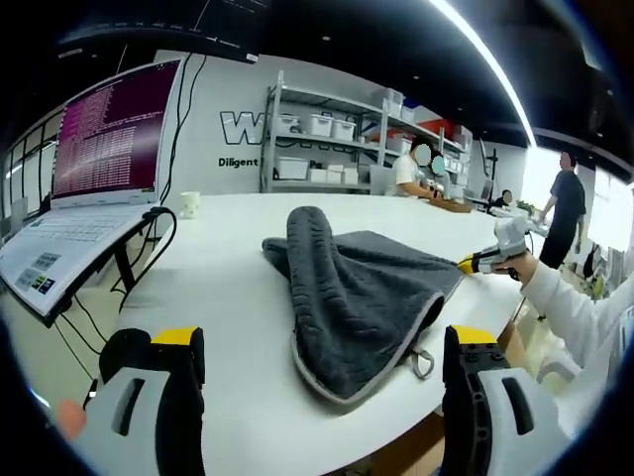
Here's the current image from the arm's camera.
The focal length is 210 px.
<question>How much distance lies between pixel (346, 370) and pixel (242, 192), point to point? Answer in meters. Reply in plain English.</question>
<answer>Straight line: 2.82 m.</answer>
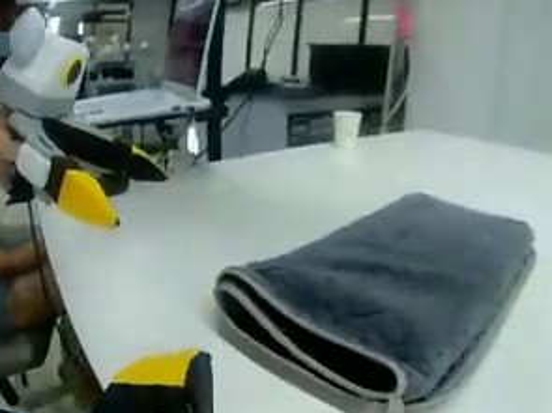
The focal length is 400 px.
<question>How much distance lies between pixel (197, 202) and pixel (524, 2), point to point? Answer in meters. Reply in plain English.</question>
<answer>Straight line: 2.76 m.</answer>
